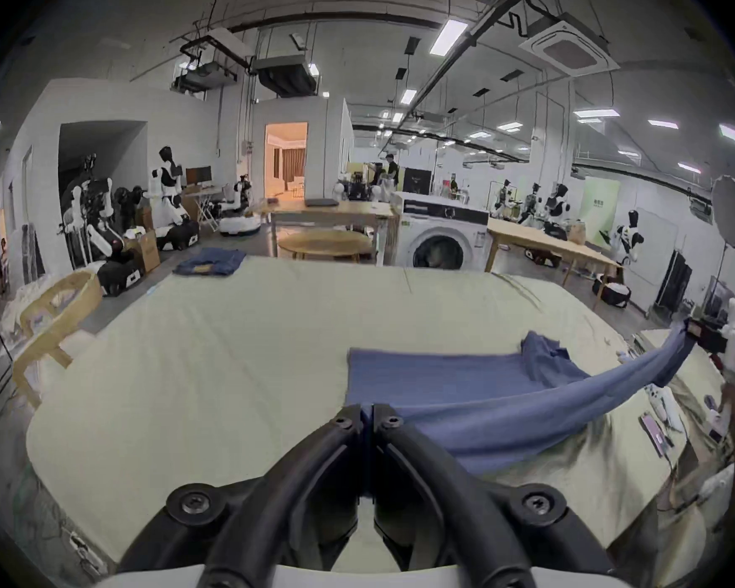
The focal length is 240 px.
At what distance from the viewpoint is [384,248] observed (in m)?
1.697

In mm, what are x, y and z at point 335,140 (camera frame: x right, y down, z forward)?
(-780, -3840, 5159)

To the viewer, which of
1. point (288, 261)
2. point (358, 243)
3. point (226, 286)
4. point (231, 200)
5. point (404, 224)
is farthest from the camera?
point (231, 200)

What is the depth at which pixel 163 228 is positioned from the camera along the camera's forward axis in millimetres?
2459

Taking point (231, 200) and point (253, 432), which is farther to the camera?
point (231, 200)

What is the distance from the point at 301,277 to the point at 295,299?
0.170 meters

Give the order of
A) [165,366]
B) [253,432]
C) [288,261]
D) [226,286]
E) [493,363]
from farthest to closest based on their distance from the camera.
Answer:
[288,261] → [226,286] → [493,363] → [165,366] → [253,432]

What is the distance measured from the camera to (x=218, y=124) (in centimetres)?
398.0

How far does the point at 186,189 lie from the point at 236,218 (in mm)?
1762

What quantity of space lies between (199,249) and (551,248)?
12.779 ft

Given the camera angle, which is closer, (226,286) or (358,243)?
(226,286)

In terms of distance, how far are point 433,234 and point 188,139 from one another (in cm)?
545.0

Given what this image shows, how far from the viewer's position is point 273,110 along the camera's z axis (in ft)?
14.962

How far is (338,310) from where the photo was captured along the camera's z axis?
673 mm

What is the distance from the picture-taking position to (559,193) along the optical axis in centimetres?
316.0

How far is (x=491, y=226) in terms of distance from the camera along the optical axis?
1498mm

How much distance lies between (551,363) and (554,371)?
0.022 meters

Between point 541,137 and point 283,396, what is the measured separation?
302.82 inches

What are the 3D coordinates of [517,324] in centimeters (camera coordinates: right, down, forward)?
(49.2, 9.6, 68.3)

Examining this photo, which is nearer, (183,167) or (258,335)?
(258,335)

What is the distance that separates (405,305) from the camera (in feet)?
2.406

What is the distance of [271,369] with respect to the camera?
1.436ft

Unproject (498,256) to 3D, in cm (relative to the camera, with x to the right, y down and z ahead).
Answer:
(225.9, -66.0, 369.4)
